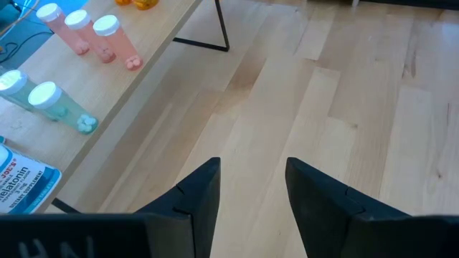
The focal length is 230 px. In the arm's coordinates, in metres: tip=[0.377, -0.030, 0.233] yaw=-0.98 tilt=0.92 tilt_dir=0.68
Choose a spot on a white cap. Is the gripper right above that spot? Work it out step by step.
White cap: at (46, 92)
Going straight down, the gripper lands at: (260, 239)
Gap right in the image ~ -0.182 m
Gap up in the image ~ 0.099 m
Image right, in the arm's axes = (cos(yaw), sin(yaw)) = (cos(-0.98), sin(-0.98)) = (0.557, -0.830)
Image up, in the arm's axes = (-sin(yaw), cos(yaw)) = (0.830, 0.557)
Move = gap right * image right + gap up * image up = -0.182 * (0.557, -0.830) + 0.099 * (0.830, 0.557) = (-0.019, 0.206) m
Target = tip + move = (0.377, -0.030) + (-0.019, 0.206) = (0.358, 0.176) m
Length of the move = sqrt((-0.019)**2 + 0.206**2) = 0.207 m
Lined up (within 0.02 m)? 0.207 >= 0.02, so no
